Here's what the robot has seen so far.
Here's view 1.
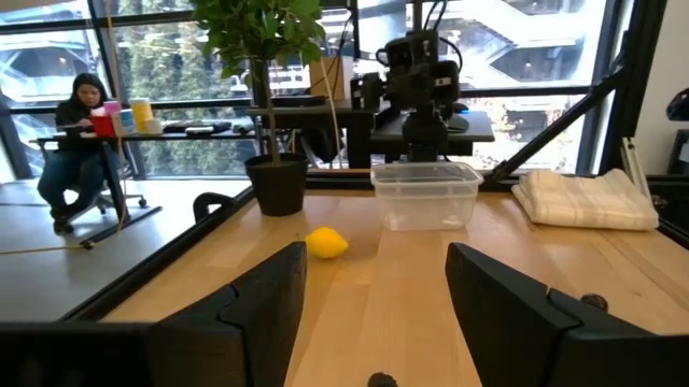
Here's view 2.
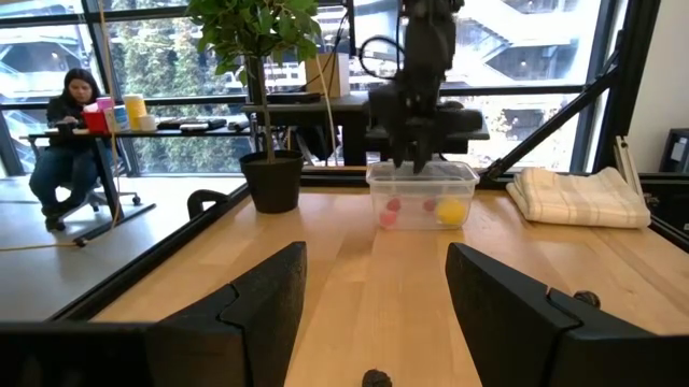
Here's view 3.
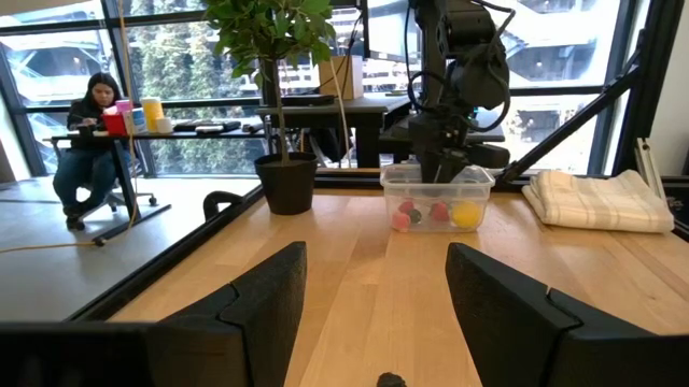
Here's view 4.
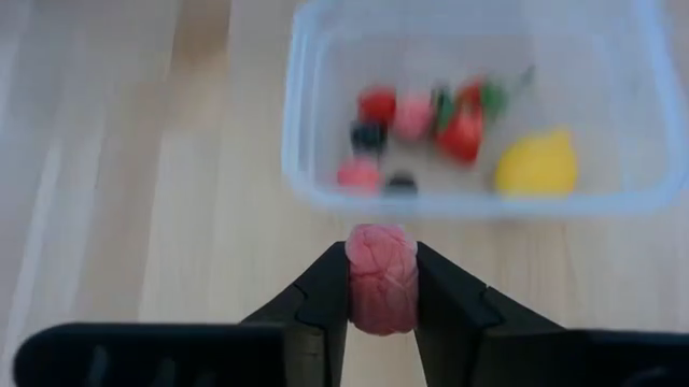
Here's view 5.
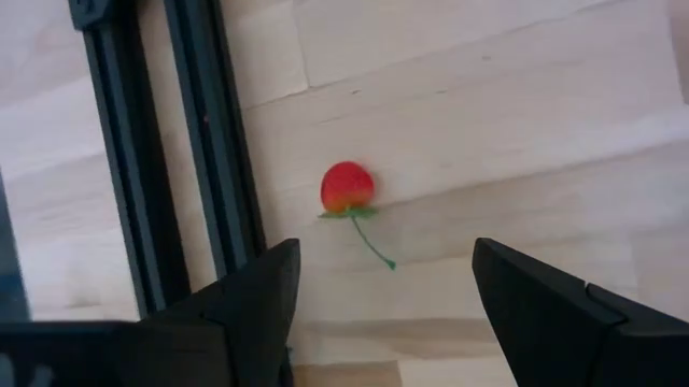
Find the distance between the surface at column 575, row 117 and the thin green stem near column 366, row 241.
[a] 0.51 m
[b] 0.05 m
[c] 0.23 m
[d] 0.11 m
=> d
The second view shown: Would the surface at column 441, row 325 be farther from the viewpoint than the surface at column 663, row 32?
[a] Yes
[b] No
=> b
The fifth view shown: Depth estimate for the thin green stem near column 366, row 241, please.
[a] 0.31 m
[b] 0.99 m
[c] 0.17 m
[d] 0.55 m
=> c
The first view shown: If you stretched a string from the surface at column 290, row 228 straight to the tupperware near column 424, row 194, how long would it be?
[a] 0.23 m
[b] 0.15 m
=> a
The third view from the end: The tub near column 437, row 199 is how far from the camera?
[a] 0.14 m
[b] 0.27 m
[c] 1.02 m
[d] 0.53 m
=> d
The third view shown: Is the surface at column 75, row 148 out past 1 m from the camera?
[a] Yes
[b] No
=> a
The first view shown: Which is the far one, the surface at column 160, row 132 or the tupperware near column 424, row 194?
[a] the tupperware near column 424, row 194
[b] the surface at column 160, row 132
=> b
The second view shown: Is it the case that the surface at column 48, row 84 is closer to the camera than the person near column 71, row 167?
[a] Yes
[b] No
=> b
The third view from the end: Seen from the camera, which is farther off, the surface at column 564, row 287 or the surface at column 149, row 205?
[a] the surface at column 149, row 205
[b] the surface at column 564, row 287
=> a
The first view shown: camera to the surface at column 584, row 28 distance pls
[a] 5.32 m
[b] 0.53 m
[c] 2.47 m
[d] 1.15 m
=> c
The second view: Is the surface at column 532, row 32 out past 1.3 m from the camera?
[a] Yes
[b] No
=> a
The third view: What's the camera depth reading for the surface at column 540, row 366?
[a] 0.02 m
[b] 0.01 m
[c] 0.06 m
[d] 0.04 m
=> c
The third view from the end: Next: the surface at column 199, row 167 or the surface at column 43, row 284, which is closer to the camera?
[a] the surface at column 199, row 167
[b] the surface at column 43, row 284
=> b
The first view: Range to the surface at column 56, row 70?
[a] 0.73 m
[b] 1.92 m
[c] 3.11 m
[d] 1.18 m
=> c
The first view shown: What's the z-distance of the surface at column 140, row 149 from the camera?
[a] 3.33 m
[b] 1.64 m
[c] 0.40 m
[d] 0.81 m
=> a
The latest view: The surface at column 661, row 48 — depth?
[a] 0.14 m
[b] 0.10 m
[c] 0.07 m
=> a
